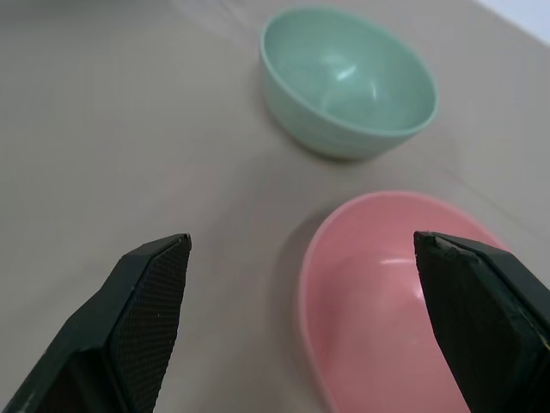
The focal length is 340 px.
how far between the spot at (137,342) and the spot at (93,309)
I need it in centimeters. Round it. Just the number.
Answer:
1
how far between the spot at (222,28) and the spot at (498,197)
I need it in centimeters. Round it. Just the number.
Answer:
30
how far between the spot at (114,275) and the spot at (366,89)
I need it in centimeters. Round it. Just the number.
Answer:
28
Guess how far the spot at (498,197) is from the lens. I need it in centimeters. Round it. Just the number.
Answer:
30
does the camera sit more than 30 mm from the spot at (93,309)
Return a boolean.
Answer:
True
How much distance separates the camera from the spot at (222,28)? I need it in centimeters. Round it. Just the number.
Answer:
33
